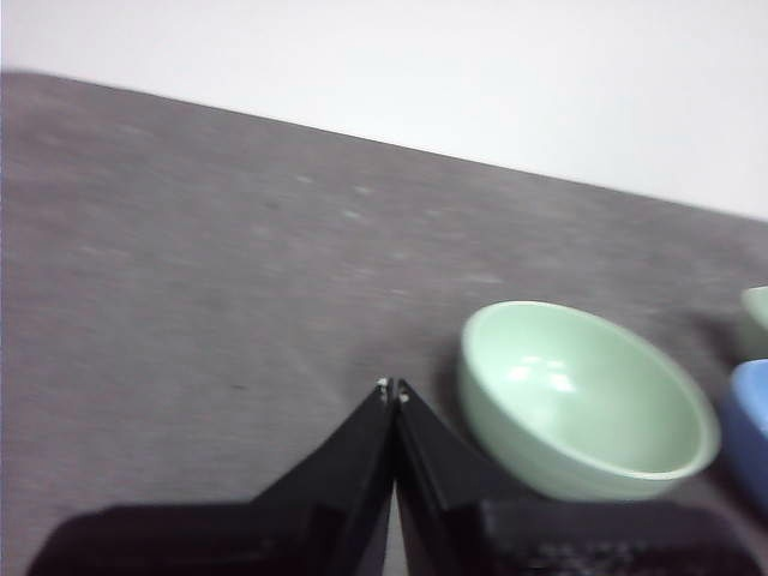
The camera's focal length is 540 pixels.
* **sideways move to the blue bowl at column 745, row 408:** 20.7cm right
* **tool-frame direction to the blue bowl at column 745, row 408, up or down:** down
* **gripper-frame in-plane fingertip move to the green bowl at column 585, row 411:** 12.0cm right, 12.0cm down
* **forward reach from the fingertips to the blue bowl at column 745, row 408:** 16.2cm
